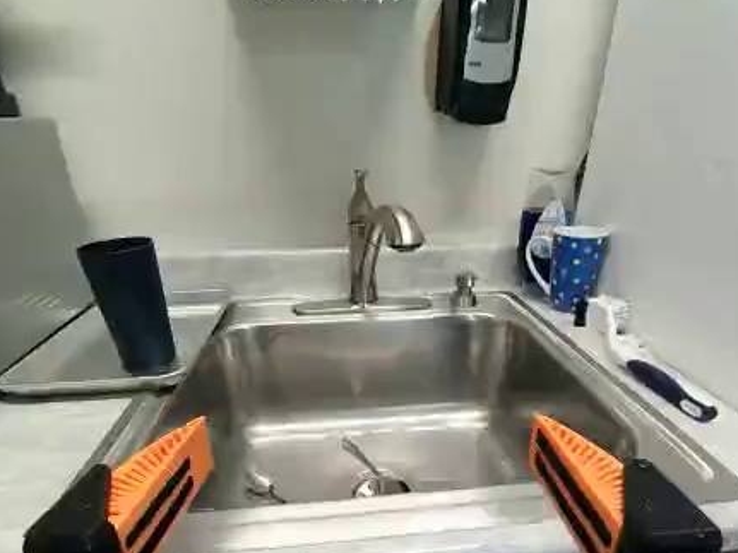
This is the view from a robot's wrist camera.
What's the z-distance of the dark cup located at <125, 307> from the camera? Roughly 0.518 m.
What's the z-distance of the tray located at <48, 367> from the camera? Roughly 0.525 m.
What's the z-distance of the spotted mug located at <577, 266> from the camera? Roughly 0.699 m.
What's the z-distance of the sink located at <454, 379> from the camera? Roughly 0.749 m.
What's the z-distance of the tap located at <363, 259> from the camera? Roughly 0.699 m.
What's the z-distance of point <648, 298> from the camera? Roughly 0.618 m.
